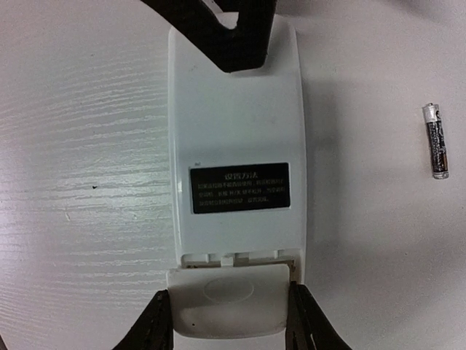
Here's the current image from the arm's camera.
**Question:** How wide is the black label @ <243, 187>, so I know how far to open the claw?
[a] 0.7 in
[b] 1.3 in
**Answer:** [a] 0.7 in

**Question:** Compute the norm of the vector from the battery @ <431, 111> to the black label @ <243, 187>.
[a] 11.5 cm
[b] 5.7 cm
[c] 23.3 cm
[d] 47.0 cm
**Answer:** [a] 11.5 cm

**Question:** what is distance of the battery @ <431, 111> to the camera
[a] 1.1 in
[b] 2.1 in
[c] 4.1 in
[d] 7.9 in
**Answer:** [c] 4.1 in

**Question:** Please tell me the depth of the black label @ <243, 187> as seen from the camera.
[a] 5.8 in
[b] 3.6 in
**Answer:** [b] 3.6 in

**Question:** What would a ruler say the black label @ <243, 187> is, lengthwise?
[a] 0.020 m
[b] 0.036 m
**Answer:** [b] 0.036 m

